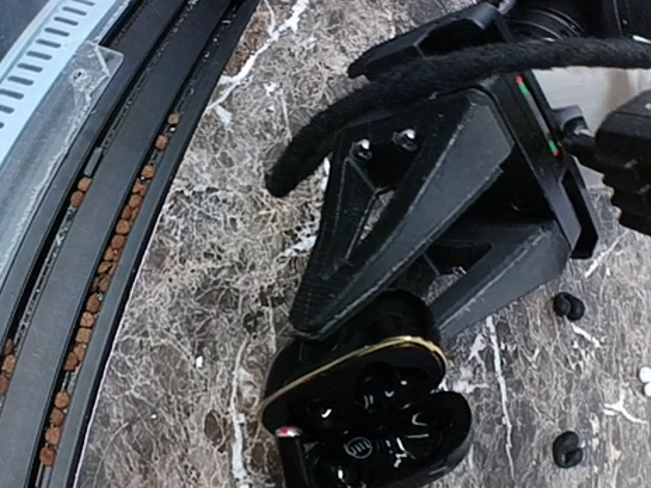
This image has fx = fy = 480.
Need depth of the point at (324, 326) from the camera. Answer in inches. Format: JSON Answer: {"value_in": 5}
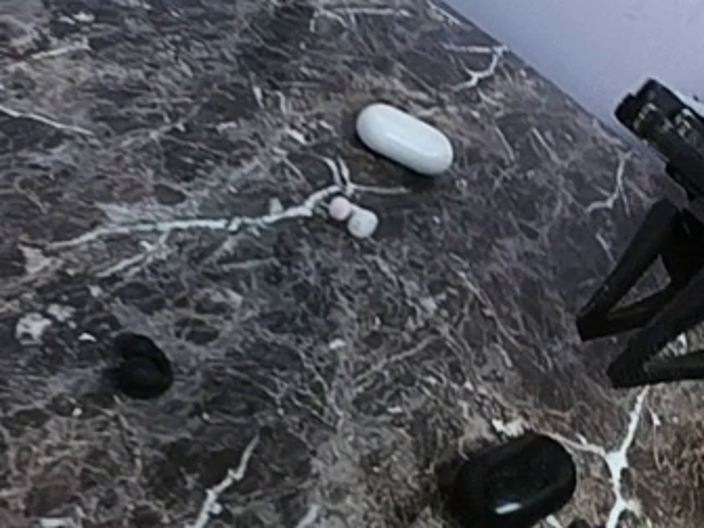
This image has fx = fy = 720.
Need depth of the point at (587, 273) from the camera. Answer in inches. Format: JSON Answer: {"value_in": 19}
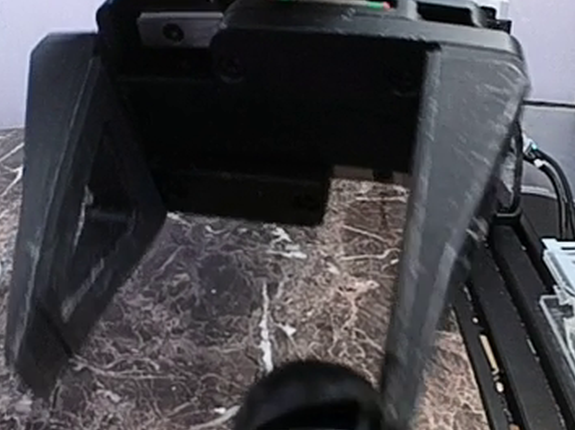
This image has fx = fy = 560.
Need depth of the point at (114, 55) from the camera. Answer in inches. Format: JSON Answer: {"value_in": 5}
